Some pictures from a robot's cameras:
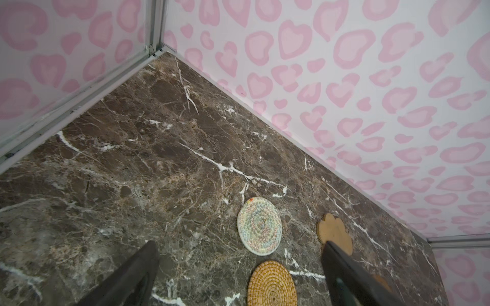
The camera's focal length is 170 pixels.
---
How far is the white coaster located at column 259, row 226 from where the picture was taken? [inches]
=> 13.7 inches
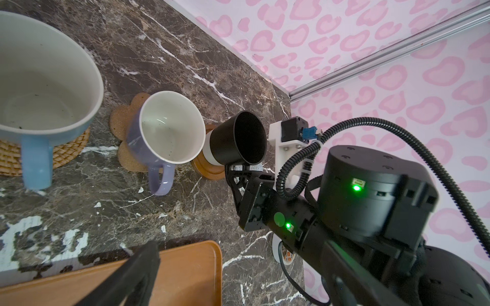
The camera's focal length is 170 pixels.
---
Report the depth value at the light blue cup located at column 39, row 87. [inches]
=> 7.7 inches
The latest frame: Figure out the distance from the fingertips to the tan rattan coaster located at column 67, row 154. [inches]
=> 9.4 inches
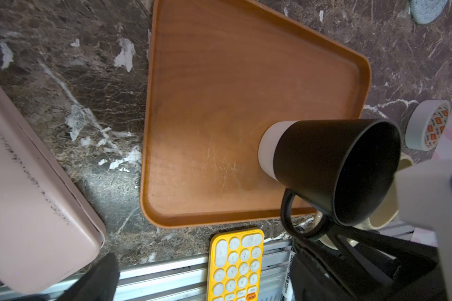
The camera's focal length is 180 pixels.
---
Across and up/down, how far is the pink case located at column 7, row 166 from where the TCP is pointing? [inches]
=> left 5.1 inches / up 1.2 inches
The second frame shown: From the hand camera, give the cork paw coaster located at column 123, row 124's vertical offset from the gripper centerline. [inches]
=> up 0.4 inches
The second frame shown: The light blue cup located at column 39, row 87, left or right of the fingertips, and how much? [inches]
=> left 8.9 inches
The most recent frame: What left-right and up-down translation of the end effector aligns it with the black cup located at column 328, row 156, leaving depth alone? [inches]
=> right 4.0 inches / up 1.0 inches
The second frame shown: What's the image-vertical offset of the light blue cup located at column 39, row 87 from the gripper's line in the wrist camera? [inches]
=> up 2.5 inches
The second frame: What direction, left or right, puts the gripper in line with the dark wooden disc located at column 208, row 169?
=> left
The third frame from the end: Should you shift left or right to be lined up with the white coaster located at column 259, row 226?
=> right
